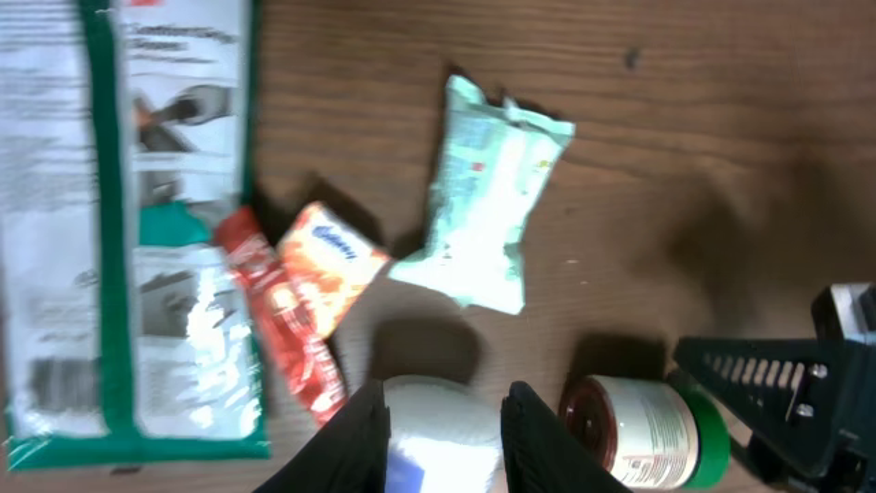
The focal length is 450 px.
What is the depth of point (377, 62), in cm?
26.7
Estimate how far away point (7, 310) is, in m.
0.23
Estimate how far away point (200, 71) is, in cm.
22.2
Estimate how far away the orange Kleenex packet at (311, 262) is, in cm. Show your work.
True size ~ 5.2 cm
Edges: (282, 239), (356, 297)
Size in pixels = sqrt((356 - 282)**2 + (297 - 239)**2) = 94 px
Distance = focal length * true size / size in pixels = 450 * 5.2 / 94 = 24.9 cm
